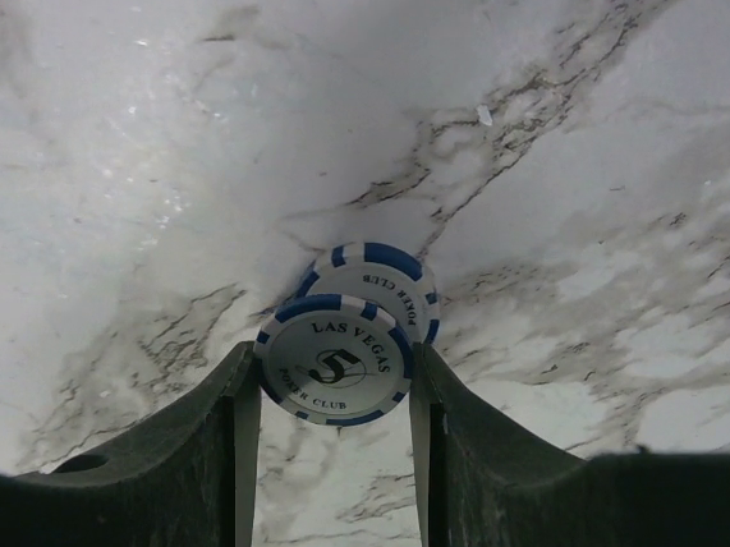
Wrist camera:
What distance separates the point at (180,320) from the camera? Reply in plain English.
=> The camera is 16.1 centimeters from the point at (180,320).
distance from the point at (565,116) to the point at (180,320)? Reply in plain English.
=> My estimate is 11.6 centimeters.
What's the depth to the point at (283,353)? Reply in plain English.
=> That's 13.2 centimeters.
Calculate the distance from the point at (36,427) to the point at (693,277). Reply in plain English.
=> Around 20.8 centimeters.
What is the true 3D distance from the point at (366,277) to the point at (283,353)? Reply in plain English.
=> Looks like 2.9 centimeters.
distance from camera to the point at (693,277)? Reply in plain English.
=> The camera is 14.9 centimeters from the point at (693,277).
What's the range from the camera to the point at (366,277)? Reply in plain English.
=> Roughly 14.4 centimeters.
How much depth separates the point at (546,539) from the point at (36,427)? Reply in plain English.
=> About 13.9 centimeters further away.
